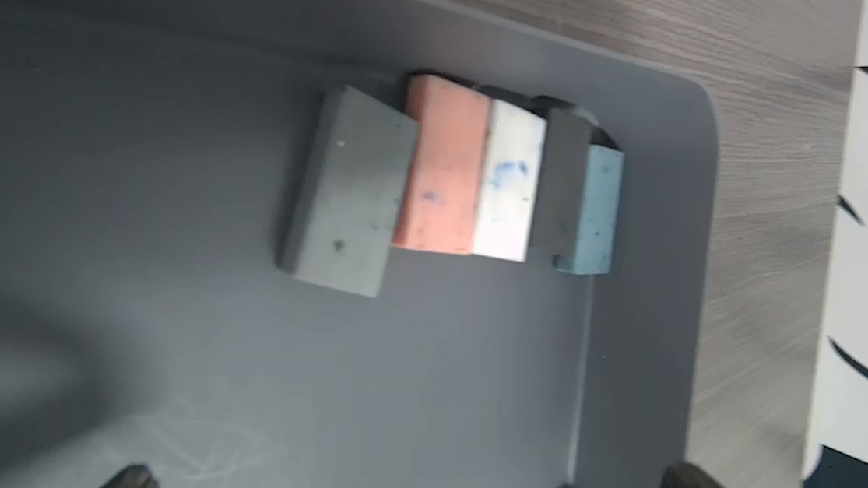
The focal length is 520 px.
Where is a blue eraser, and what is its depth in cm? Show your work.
Pixel: (590, 261)
Edges: (579, 274), (617, 150)
Apparent size = sqrt((617 - 579)**2 + (274 - 150)**2) = 130 px
Actual size ~ 4.5 cm
Depth = focal length * actual size / apparent size = 520 * 4.5 / 130 = 18.0 cm
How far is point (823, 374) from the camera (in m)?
0.502
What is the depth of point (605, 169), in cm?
19.2
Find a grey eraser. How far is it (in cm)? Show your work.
Pixel: (335, 251)
Edges: (326, 286), (379, 101)
Apparent size = sqrt((379 - 326)**2 + (286 - 101)**2) = 192 px
Actual size ~ 4.4 cm
Depth = focal length * actual size / apparent size = 520 * 4.4 / 192 = 11.9 cm
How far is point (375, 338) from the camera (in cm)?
14.8
